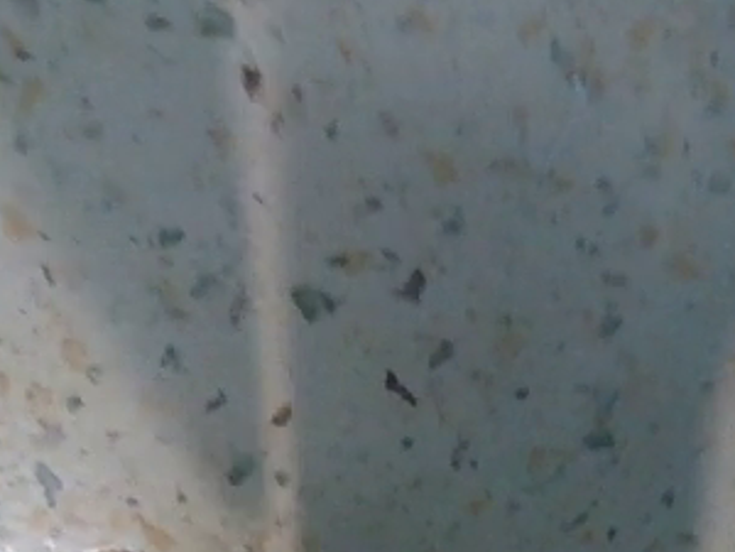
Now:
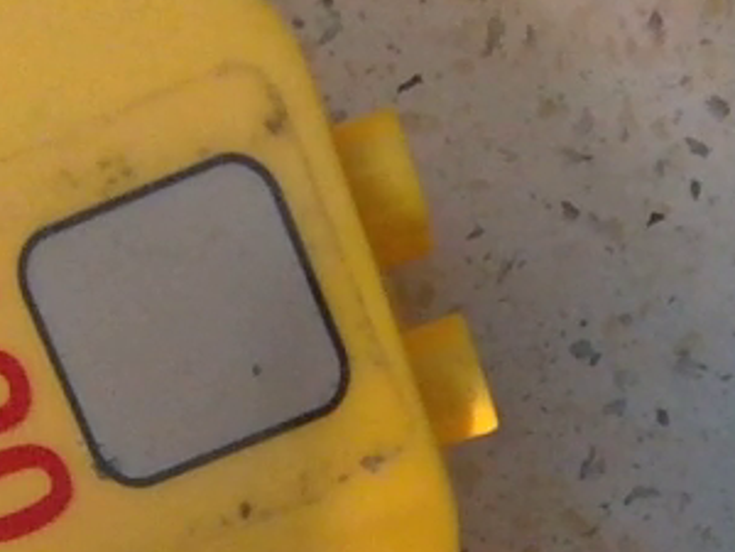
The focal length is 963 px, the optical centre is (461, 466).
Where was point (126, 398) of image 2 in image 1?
out of view
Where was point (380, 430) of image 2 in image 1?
out of view
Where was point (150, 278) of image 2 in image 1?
out of view
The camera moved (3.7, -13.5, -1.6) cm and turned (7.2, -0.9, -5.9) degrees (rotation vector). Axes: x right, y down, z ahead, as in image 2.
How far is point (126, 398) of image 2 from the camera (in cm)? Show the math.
Match in image 1: out of view, so can't triangulate
Depth by eye: about 6.6 cm
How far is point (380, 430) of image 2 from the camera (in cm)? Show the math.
Match in image 1: out of view, so can't triangulate
Depth by eye: about 6.6 cm
